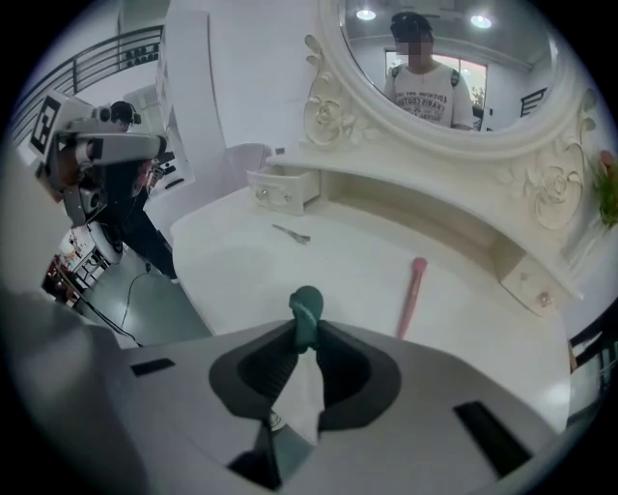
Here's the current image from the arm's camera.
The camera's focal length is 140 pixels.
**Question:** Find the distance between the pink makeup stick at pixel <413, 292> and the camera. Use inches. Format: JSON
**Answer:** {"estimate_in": 6}

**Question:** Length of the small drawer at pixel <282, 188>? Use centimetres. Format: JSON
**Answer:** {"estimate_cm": 15}

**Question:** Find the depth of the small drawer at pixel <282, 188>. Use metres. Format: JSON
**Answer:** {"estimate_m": 0.26}

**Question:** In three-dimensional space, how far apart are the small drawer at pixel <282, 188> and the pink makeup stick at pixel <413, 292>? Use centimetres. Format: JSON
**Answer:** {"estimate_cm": 26}

